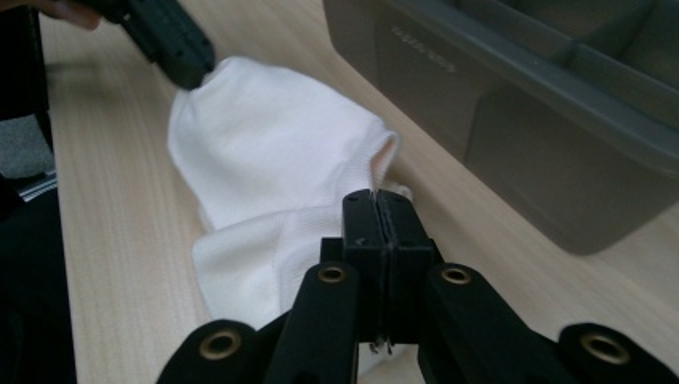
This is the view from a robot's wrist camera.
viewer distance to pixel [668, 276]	14.6 cm.
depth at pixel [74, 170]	22.0 cm.
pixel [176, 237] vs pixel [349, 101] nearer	Pixel [349, 101].
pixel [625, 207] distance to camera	11.5 cm.
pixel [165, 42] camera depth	15.5 cm.
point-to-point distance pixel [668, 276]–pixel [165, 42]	23.9 cm.
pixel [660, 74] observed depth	18.5 cm.
